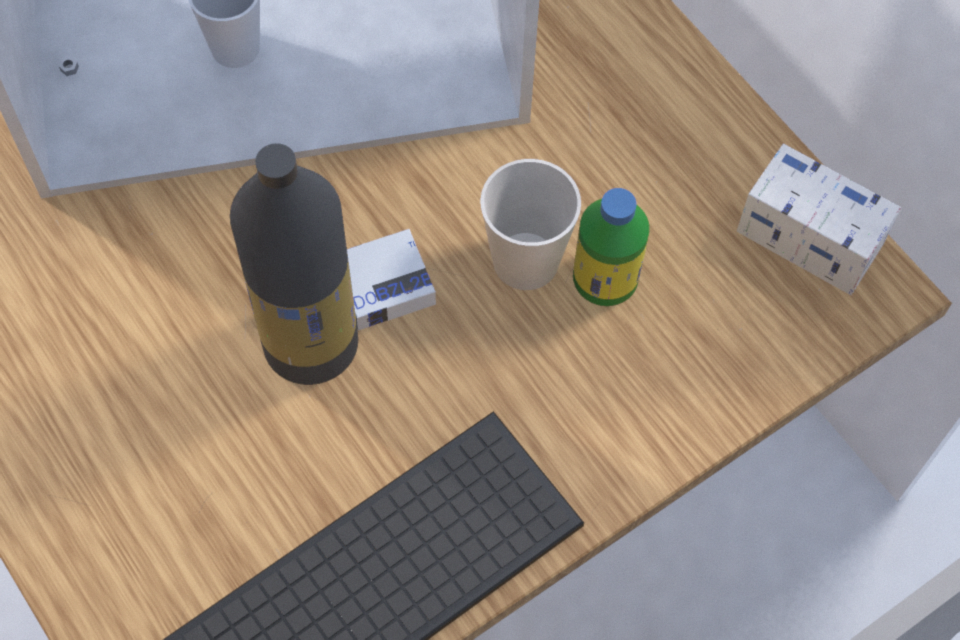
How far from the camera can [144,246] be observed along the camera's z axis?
4.889ft

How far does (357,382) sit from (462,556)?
0.635 ft

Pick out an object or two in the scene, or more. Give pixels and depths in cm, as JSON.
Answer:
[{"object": "bottle", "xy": [610, 248], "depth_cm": 137.9}, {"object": "box", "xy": [388, 279], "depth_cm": 144.7}]

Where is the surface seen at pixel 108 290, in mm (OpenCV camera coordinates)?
(-345, -27, 1469)

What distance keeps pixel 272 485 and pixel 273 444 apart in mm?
39

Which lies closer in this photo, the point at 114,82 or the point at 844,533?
the point at 114,82

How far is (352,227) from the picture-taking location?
150.2cm

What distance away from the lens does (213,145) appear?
152.7cm

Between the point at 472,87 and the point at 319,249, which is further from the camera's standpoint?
the point at 472,87

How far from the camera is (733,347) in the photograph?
4.763 ft

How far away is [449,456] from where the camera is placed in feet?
4.536

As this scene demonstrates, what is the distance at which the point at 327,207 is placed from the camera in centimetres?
122.3

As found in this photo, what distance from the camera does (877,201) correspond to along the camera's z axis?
4.725 ft

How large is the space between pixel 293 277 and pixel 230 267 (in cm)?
25.4

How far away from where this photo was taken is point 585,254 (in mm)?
1405

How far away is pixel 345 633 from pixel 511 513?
0.574 feet

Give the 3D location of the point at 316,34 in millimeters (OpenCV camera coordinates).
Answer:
(-164, -286, 1586)

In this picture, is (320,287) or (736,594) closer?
(320,287)
